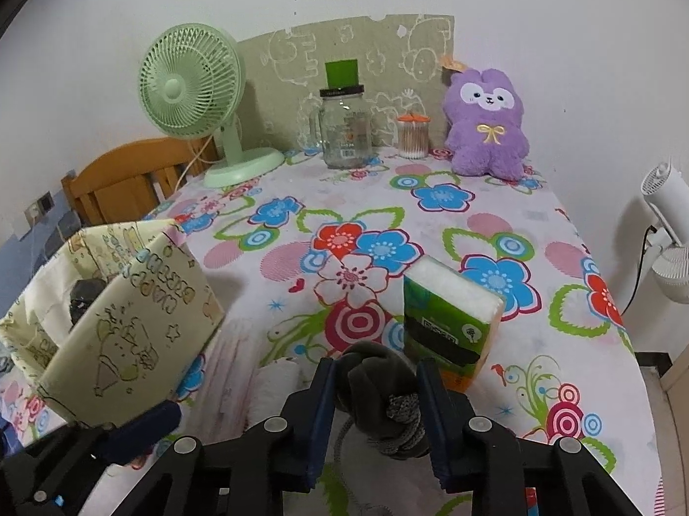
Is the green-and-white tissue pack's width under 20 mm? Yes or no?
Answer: No.
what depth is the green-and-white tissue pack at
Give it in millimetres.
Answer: 144
